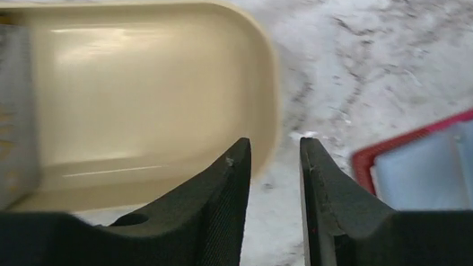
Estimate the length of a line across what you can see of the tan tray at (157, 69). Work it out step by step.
Physical size: about 11.0 cm
Edges: (95, 3), (98, 208)
Size in pixels = sqrt((98 - 95)^2 + (208 - 3)^2) = 205 px
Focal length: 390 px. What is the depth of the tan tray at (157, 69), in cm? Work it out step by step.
Distance from the camera = focal length * physical size / size in pixels = 390 * 11.0 / 205 = 20.9 cm
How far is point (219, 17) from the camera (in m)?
0.230
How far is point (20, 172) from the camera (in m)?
0.197
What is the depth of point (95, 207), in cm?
19.5
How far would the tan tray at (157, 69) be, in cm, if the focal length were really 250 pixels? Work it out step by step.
Distance from the camera = focal length * physical size / size in pixels = 250 * 11.0 / 205 = 13.4 cm
